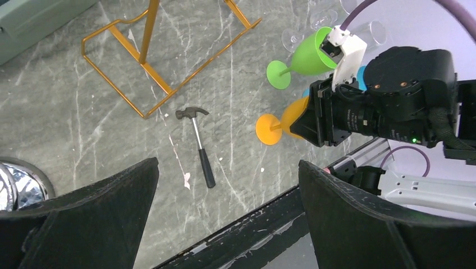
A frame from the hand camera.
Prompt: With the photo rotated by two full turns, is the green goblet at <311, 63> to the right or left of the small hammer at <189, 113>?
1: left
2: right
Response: 2

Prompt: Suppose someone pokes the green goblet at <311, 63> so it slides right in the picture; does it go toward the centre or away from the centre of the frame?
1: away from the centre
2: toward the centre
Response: 1

